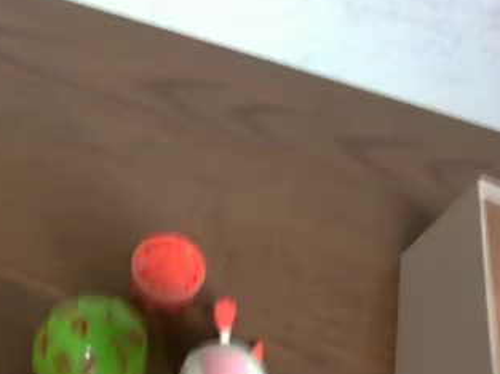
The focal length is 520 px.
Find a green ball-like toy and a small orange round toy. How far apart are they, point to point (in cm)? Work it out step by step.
Green ball-like toy: at (93, 338), depth: about 27.6 cm
Small orange round toy: at (168, 261), depth: about 36.4 cm
Gap in the image plane: about 5.4 cm
Depth gap = 36.4 - 27.6 = 8.8 cm
Distance = sqrt(gap in the image plane^2 + depth gap^2) = sqrt(5.4^2 + 8.8^2) = 10.3 cm
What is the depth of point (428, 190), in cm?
50.8
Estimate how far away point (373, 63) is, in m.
0.554
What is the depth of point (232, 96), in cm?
51.9
